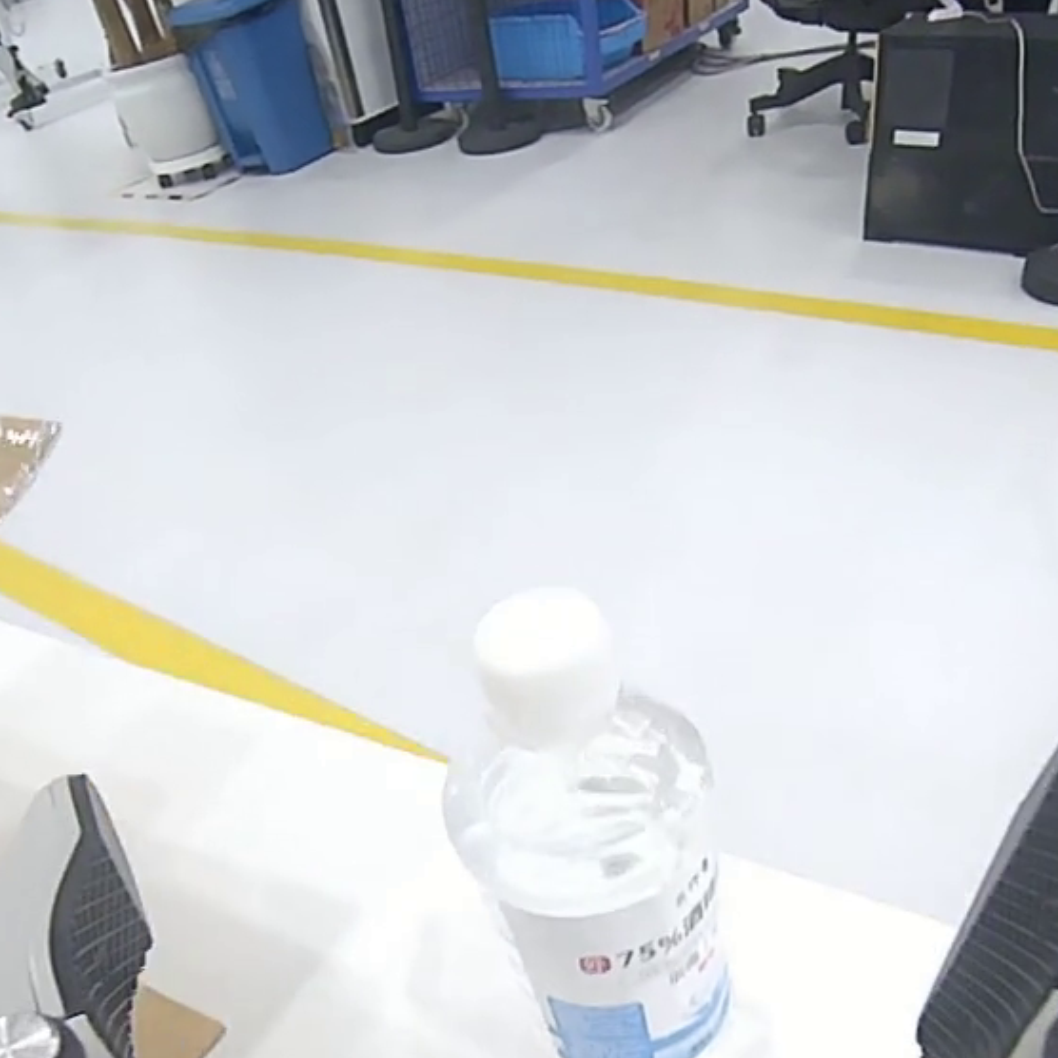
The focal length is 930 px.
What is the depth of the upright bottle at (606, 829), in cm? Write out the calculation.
Actual span ≈ 5.9 cm
Edges: (484, 891), (708, 778)
Span in the image = √((708 - 484)² + (891 - 778)²) = 251 px
Depth = focal length · actual span / span in the image = 930 · 5.9 / 251 = 21.9 cm
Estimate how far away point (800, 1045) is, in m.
0.305
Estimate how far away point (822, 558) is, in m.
1.499
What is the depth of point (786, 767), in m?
1.203
